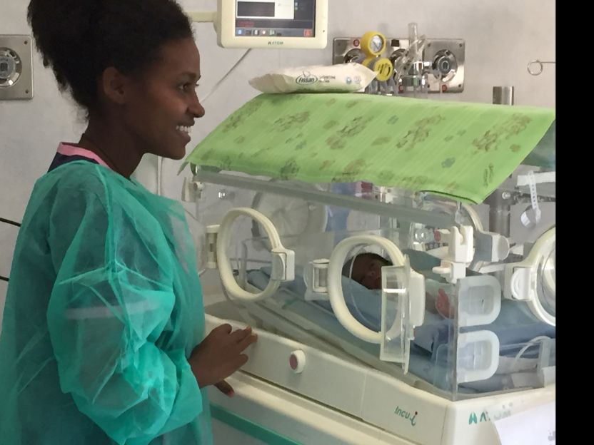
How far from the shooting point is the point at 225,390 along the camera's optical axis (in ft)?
5.02

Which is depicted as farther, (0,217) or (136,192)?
(0,217)

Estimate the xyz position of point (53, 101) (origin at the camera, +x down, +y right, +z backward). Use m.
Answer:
(-0.26, -0.52, -1.96)

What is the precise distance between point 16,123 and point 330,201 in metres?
0.82

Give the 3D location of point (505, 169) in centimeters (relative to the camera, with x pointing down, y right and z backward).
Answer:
(-7, 26, -119)

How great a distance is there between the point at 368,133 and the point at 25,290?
57cm

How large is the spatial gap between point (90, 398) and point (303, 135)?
0.57 meters

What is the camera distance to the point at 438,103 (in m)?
1.44

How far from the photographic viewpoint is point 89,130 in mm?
1413

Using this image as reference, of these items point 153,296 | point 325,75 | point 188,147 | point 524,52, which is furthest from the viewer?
point 524,52

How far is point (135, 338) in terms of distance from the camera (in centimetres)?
124

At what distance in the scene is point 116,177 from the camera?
1.31m

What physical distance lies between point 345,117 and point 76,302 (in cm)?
56

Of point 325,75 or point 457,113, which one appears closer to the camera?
point 457,113

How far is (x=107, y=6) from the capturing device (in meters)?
1.37

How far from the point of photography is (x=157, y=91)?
140 cm

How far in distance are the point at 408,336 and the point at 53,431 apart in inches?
21.0

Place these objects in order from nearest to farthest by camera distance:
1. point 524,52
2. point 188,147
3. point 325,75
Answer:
point 325,75 → point 188,147 → point 524,52

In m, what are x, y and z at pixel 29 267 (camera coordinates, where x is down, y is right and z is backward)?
(0.06, -0.39, -1.32)

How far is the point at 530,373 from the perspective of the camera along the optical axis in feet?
4.46

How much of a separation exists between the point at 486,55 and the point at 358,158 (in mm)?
1371

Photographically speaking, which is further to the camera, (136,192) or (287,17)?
(287,17)

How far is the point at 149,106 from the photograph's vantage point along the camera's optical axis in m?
1.40
